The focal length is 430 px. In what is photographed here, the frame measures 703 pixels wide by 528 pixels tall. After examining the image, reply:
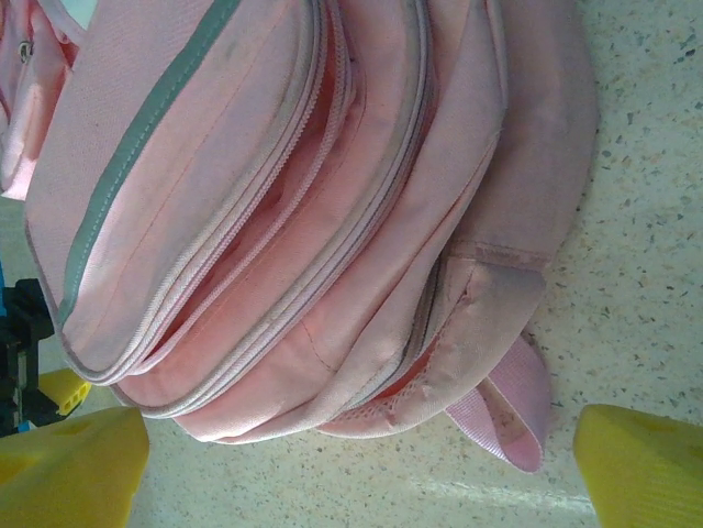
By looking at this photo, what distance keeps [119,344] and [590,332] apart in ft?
0.70

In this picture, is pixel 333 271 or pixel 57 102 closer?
pixel 333 271

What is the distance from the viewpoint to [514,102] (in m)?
0.15

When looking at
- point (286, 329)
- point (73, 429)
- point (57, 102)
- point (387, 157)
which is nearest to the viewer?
point (73, 429)

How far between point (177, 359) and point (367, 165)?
0.430 ft

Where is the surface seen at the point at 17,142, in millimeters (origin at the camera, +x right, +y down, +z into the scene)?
(-200, -75, 253)

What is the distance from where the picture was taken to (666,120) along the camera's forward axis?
0.547 feet

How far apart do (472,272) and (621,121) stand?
0.308 feet

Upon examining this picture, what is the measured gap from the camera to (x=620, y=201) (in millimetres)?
178

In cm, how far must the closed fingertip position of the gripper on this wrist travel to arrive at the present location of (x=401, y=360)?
7.0

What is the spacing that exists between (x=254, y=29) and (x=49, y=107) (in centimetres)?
17.0

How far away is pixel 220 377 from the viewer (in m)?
0.19

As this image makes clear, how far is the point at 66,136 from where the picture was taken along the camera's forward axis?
0.22 meters

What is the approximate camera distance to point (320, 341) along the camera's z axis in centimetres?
17.7

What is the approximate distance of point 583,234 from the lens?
0.19 meters

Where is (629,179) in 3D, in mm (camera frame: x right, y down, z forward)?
(114, -36, 175)

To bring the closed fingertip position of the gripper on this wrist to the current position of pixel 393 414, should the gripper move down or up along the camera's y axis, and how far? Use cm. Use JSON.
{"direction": "down", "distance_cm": 2.7}

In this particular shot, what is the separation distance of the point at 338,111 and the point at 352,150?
0.55 inches

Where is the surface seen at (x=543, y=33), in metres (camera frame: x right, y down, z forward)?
(0.070, -0.086, 0.157)

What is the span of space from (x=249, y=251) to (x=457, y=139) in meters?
0.09

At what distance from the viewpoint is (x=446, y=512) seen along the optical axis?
237 millimetres

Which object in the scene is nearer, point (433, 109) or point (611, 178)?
point (433, 109)

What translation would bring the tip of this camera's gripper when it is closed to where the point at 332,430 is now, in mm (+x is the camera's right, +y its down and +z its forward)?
(-11, 40, 105)

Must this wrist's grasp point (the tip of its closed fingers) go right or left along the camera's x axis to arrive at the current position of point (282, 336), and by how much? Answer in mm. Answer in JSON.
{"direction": "left", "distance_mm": 31}

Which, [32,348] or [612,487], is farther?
[32,348]

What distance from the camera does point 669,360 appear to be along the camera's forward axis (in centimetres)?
17.3

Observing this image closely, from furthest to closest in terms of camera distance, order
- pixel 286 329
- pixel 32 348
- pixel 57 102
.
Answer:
pixel 32 348 > pixel 57 102 > pixel 286 329
